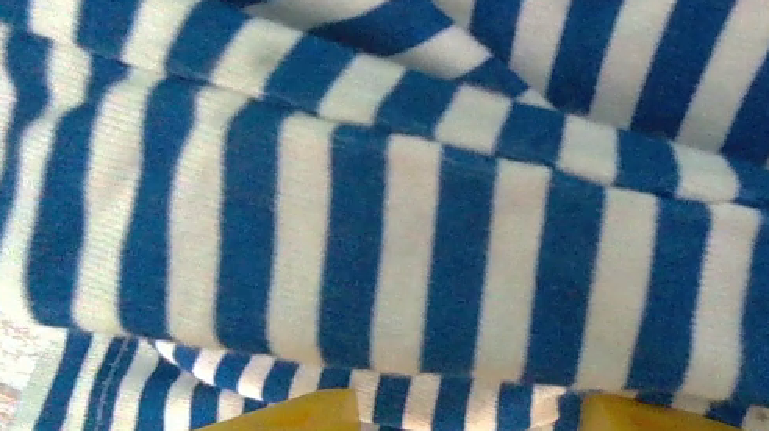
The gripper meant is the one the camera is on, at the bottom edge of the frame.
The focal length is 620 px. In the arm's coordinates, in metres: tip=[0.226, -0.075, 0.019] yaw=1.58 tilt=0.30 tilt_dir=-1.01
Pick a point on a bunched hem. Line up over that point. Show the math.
Bunched hem: at (468, 288)
Where the gripper would land: (468, 423)
Gap right in the image: about 0.002 m
Gap up in the image: about 0.036 m
Image right, in the arm's axes = (cos(yaw), sin(yaw)) = (cos(1.58), sin(1.58)) = (-0.009, 1.000)
Image up, in the arm's axes = (-sin(yaw), cos(yaw)) = (-1.000, -0.009)
Move = gap right * image right + gap up * image up = 0.002 * (-0.009, 1.000) + 0.036 * (-1.000, -0.009) = (-0.036, 0.002) m
Goal = tip + move = (0.226, -0.075) + (-0.036, 0.002) = (0.190, -0.073) m
Distance to move = sqrt((-0.036)^2 + 0.002^2) = 0.036 m
Lined up to begin with (within 0.02 m)? 0.036 >= 0.02, so no
